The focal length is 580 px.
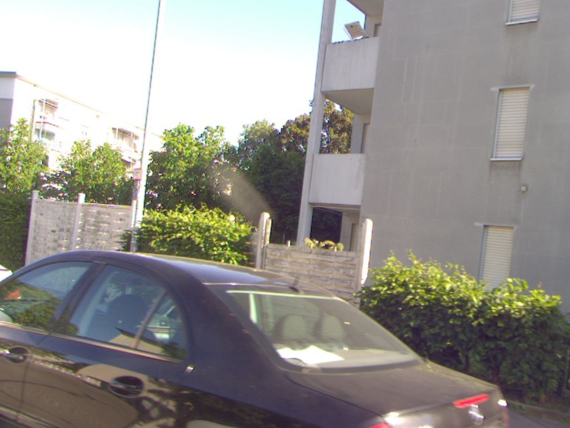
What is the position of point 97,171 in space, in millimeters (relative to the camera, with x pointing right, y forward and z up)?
(-17294, 57886, 3615)

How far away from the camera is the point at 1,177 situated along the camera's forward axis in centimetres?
6201

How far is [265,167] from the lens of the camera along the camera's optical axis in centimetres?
2145

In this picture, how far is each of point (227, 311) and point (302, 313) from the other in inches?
17.1

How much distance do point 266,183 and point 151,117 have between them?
34.4 feet

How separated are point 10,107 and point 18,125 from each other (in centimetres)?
520

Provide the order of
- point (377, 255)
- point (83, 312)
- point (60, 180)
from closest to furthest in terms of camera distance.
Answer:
point (83, 312), point (377, 255), point (60, 180)

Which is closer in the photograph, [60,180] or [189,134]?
[189,134]

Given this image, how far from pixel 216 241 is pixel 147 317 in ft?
19.5

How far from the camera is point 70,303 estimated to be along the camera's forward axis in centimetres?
330

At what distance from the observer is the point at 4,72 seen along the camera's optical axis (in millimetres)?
67691

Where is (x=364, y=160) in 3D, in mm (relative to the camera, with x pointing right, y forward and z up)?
(1894, 13809, 1233)

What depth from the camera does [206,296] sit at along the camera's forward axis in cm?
274

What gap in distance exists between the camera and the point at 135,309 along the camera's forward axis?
346 centimetres

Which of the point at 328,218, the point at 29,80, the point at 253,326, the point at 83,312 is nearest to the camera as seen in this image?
the point at 83,312

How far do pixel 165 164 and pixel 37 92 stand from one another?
31464 mm

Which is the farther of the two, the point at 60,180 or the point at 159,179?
the point at 60,180

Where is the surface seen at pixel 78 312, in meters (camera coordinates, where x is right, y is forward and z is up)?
(-1.11, 3.32, -0.52)

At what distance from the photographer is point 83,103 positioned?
250 ft

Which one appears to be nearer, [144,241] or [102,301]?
[102,301]

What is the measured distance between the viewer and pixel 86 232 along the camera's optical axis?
1252 centimetres

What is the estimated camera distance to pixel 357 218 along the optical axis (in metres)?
16.1

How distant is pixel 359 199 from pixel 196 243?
5243mm
